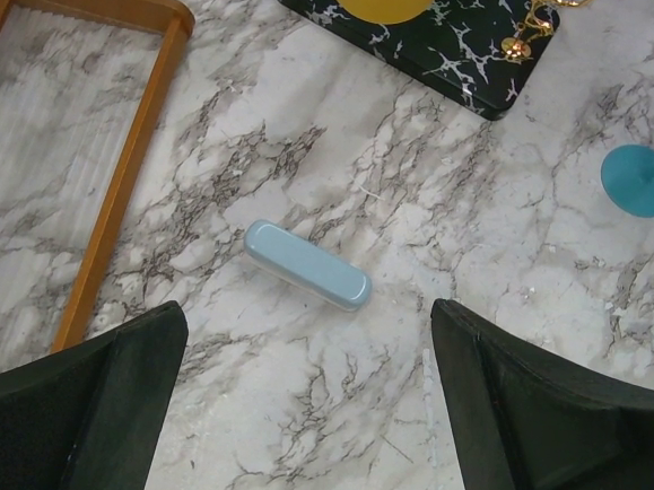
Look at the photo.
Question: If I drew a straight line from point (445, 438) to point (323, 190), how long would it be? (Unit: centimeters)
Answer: 23.0 cm

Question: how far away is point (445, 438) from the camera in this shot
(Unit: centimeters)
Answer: 34.4 cm

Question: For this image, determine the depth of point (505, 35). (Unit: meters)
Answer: 0.433 m

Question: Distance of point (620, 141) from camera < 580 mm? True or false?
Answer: true

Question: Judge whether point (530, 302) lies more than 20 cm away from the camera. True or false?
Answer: true

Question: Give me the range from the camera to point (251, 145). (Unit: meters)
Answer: 0.407 m

